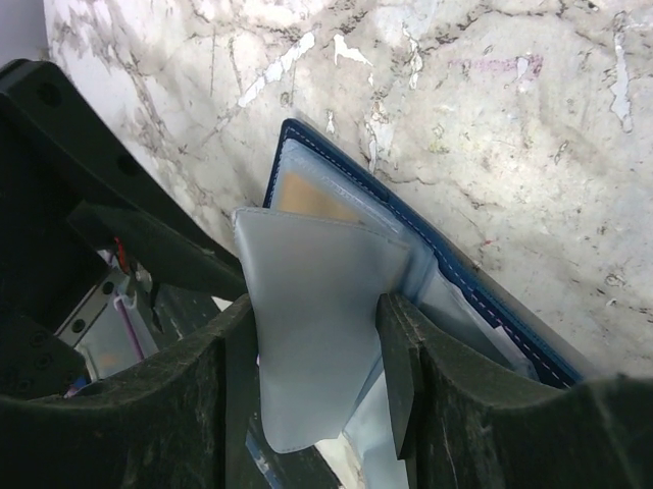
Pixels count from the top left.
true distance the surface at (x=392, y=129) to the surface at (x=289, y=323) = 7 cm.
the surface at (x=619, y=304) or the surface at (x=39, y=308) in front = The surface at (x=619, y=304).
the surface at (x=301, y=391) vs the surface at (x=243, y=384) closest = The surface at (x=243, y=384).
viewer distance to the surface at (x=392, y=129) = 14 cm.
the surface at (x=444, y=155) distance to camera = 13 cm.
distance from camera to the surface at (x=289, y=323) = 14 cm.
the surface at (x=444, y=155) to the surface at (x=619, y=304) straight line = 6 cm.
